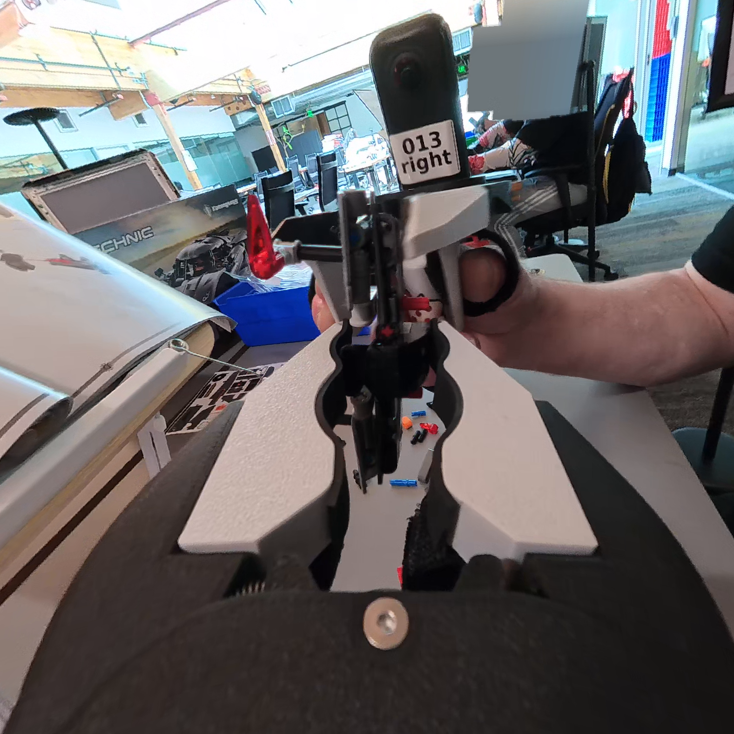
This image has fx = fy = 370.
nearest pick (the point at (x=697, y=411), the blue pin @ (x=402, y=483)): The blue pin @ (x=402, y=483)
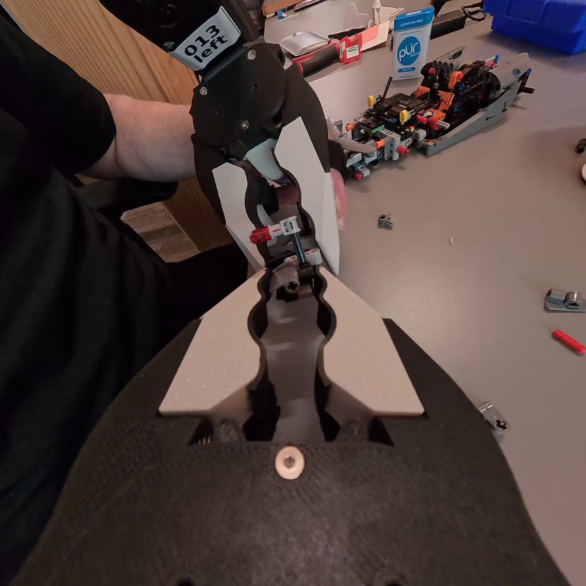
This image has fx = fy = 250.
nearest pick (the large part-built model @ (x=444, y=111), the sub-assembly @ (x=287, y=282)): The sub-assembly
